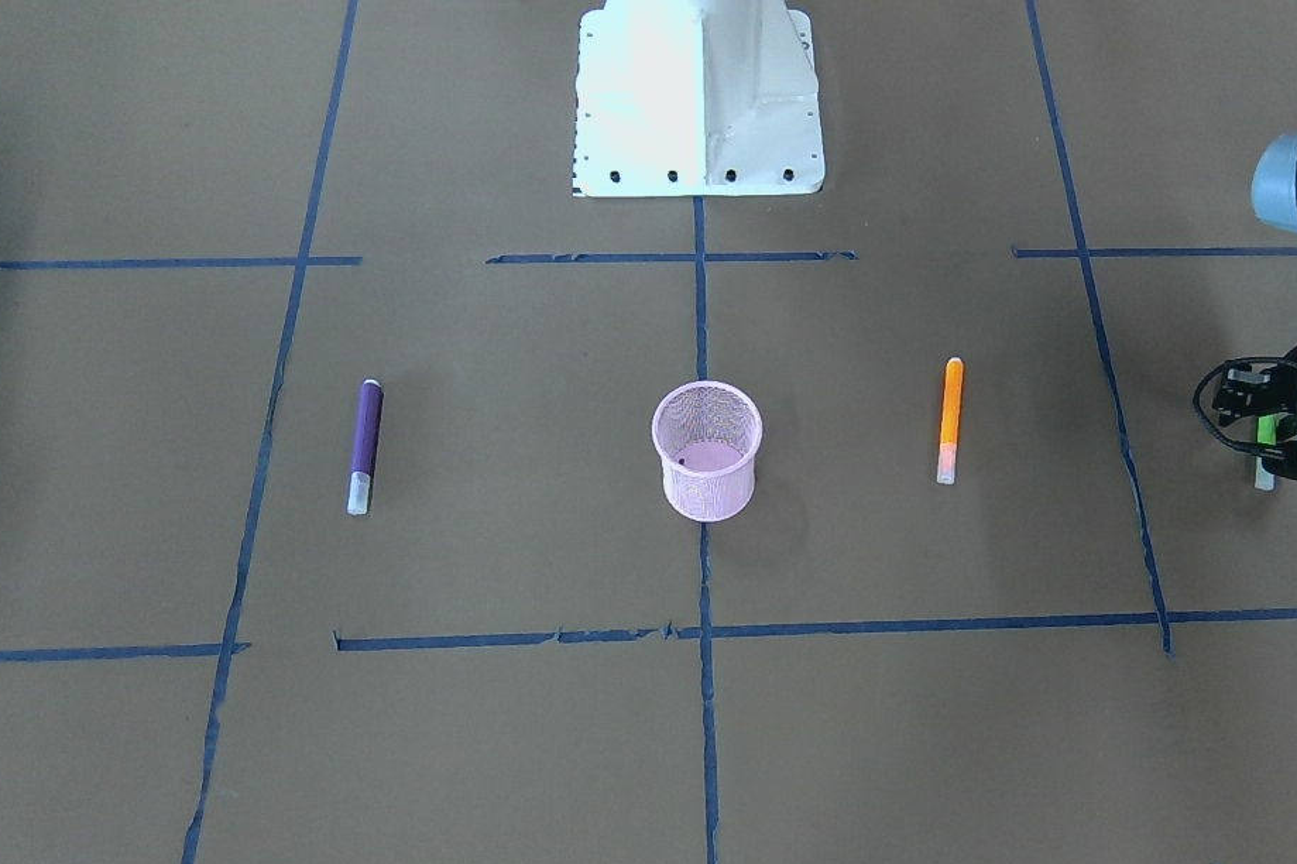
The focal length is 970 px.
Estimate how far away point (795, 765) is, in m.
0.79
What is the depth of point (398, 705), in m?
0.80
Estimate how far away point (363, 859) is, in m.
0.75
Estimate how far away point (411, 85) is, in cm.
106.9
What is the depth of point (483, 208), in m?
1.01
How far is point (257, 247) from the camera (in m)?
0.97
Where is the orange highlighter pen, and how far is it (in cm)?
(951, 421), 92.1 cm
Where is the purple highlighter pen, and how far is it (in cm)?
(370, 405), 90.1 cm
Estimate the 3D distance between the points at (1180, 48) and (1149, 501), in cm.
60.1
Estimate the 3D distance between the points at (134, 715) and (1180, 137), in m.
1.17
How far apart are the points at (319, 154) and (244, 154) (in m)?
0.08
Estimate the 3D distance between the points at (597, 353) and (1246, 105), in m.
0.80
